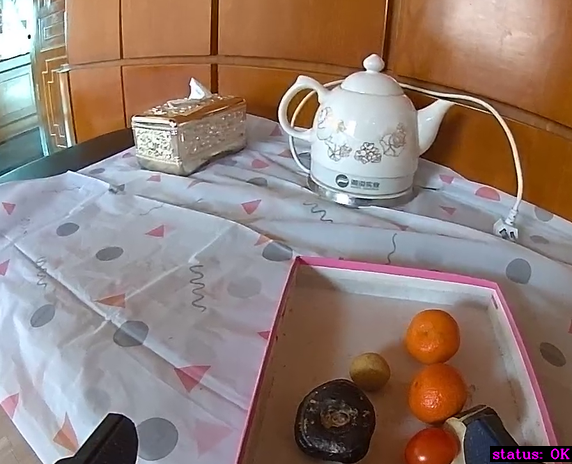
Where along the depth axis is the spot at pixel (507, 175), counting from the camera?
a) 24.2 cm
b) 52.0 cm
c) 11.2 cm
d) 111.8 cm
b

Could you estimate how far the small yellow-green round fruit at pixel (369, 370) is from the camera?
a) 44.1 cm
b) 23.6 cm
b

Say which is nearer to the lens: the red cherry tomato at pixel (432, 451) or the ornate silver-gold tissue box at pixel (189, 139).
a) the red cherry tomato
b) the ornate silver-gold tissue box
a

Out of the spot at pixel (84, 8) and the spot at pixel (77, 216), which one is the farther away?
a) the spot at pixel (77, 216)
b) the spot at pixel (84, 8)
b

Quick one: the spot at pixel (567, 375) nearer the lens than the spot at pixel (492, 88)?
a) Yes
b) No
a

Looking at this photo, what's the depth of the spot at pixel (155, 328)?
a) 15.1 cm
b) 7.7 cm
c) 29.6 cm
c

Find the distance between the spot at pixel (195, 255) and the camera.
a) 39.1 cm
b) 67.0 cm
a

